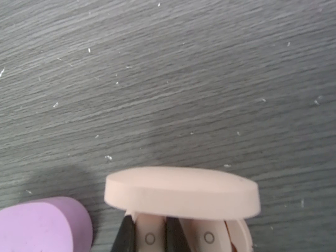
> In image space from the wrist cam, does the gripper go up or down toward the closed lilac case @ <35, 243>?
down
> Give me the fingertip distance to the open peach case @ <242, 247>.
approx. 4.1 cm
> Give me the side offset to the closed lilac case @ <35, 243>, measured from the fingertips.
left by 5.7 cm
